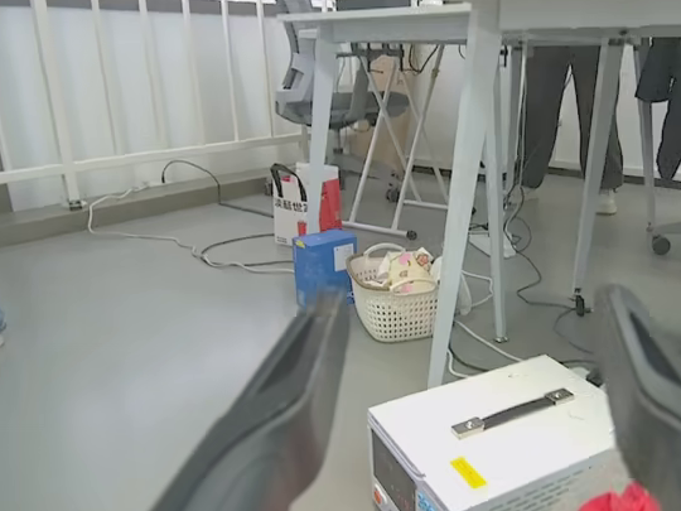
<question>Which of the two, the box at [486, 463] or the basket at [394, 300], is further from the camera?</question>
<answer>The basket.</answer>
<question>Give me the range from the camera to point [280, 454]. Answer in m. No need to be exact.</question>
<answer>0.08 metres.</answer>
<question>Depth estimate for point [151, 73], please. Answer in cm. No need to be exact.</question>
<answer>250 centimetres.</answer>
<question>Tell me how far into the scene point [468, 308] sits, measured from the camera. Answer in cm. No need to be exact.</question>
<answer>140 centimetres.</answer>
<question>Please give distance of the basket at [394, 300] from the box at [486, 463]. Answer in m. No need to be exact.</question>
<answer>0.63 metres.</answer>
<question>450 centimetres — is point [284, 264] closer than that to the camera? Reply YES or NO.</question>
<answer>YES.</answer>
